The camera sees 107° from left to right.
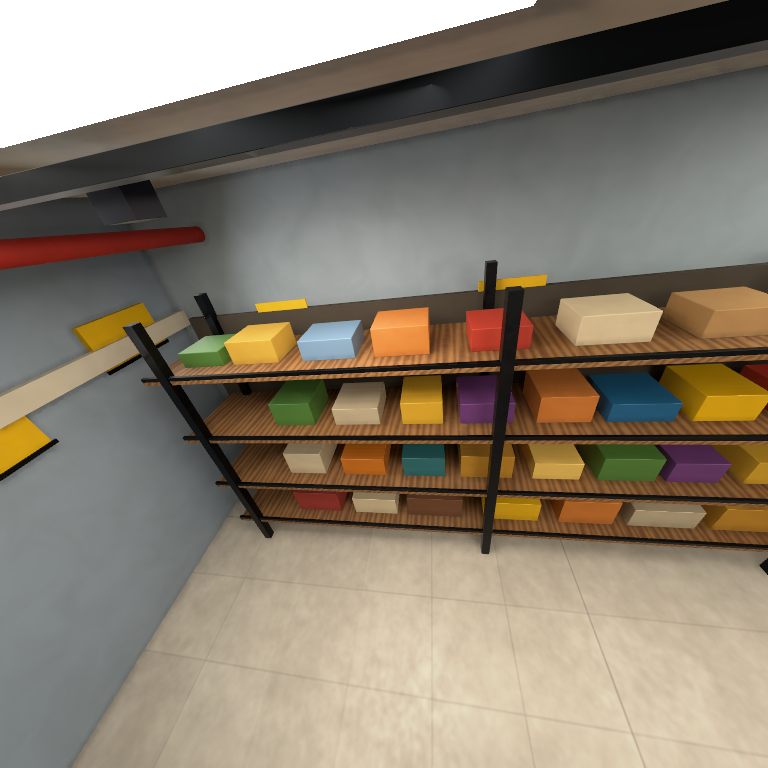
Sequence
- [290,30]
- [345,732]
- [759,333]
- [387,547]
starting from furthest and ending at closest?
[387,547] → [345,732] → [759,333] → [290,30]

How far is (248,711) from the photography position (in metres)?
2.003

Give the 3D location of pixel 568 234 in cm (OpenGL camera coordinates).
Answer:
(131.6, 106.6, -201.1)

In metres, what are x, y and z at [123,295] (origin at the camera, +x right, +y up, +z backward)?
(-2.152, 0.731, -2.329)

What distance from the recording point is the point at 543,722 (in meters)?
1.787

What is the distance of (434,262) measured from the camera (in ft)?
7.328

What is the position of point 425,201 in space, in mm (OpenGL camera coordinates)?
(297, 1306, -2017)

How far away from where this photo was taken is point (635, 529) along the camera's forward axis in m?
2.343

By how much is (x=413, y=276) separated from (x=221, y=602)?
339.8cm

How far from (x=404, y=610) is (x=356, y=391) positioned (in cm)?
188.5

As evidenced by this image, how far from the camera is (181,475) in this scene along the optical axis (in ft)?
9.148

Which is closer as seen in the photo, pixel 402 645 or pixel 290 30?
pixel 290 30

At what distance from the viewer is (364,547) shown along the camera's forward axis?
2846 mm

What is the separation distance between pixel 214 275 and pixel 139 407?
1.317 metres

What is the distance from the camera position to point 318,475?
8.435 ft

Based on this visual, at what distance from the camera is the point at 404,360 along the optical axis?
177.1cm

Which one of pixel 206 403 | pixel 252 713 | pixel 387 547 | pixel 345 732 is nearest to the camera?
pixel 345 732

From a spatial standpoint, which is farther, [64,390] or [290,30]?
[64,390]

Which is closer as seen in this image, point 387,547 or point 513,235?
point 513,235

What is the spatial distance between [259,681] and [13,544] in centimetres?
186.2

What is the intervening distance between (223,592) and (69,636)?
1.011m

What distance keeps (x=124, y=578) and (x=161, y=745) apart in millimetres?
1119

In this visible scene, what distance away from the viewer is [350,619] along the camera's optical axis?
2.367 metres
